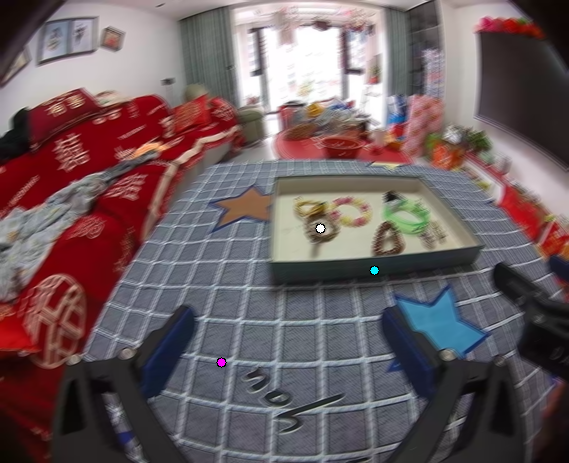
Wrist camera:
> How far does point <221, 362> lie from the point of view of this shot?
about 6.8 inches
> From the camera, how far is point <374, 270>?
about 9.0 inches
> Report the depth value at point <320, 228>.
about 11.7 inches
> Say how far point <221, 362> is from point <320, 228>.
about 8.2 inches
